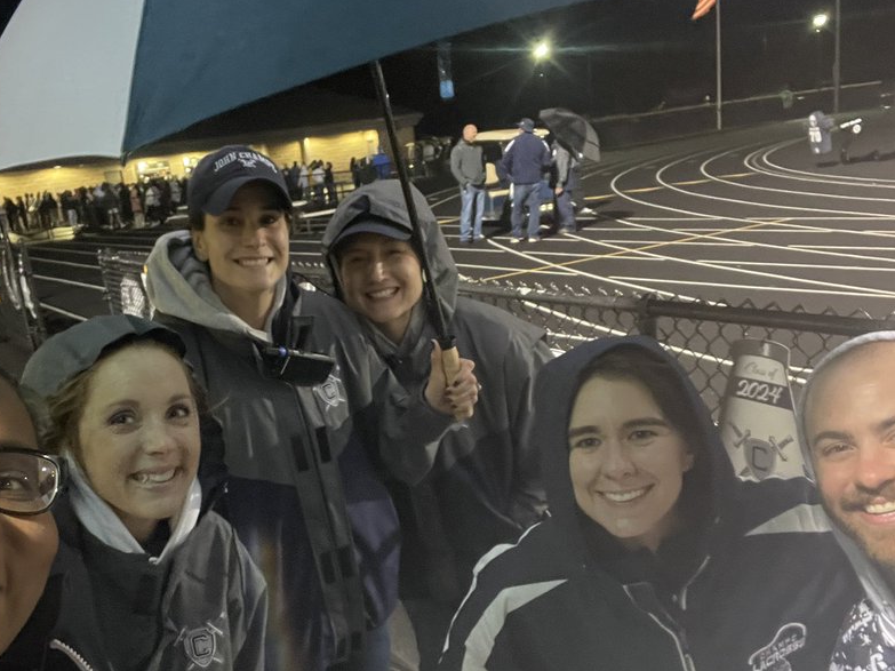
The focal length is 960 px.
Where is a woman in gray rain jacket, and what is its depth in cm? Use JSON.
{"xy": [461, 464], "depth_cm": 223.4}
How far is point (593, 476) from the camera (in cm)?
164.4
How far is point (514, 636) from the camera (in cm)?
179.3
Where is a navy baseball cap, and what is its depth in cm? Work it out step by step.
Location: (231, 177)
Endpoints: (186, 190), (279, 168)
Size in the image = sqrt((279 - 186)^2 + (190 - 168)^2) = 96 px
Real size: about 18.4 cm
Depth = focal length * real size / size in the image = 960 * 18.4 / 96 = 184.0 cm
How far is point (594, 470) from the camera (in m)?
1.641
